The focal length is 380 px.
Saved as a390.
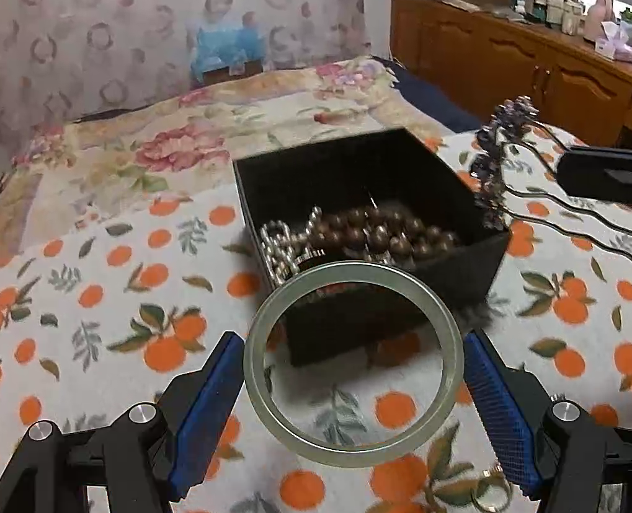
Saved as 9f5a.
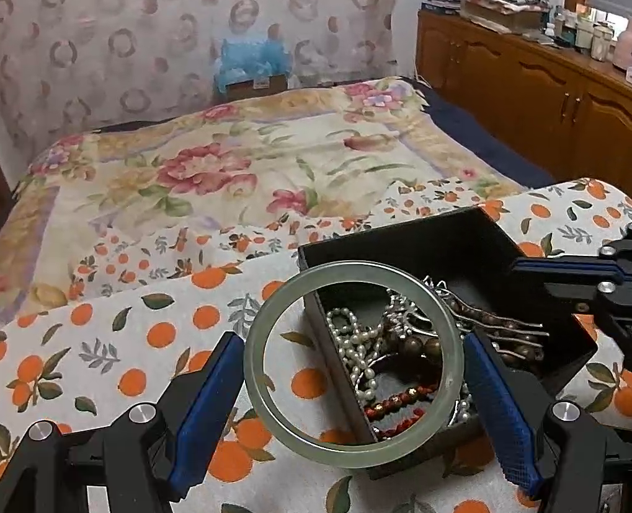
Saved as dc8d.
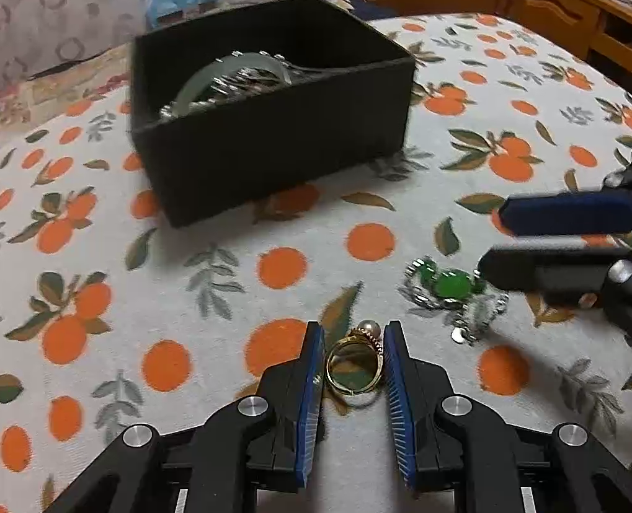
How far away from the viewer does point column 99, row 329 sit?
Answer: 6 inches
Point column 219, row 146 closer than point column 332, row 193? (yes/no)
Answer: yes
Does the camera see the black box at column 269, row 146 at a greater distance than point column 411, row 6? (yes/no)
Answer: no
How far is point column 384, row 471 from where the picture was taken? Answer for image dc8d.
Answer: 4 inches
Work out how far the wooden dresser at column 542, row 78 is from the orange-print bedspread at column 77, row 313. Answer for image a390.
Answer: 62 inches
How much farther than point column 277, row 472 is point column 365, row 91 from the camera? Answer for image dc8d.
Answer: 3 inches
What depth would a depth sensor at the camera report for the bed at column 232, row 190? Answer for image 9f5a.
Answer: 35 inches
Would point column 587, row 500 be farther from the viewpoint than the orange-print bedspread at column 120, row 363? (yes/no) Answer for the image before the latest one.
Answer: no
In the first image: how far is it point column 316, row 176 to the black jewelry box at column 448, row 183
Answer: 4 inches
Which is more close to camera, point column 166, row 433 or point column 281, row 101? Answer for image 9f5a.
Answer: point column 166, row 433
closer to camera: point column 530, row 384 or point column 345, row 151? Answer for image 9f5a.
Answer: point column 530, row 384
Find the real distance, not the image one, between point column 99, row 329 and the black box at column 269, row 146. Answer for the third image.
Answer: 4 inches
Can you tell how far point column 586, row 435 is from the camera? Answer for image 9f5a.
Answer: 2 inches
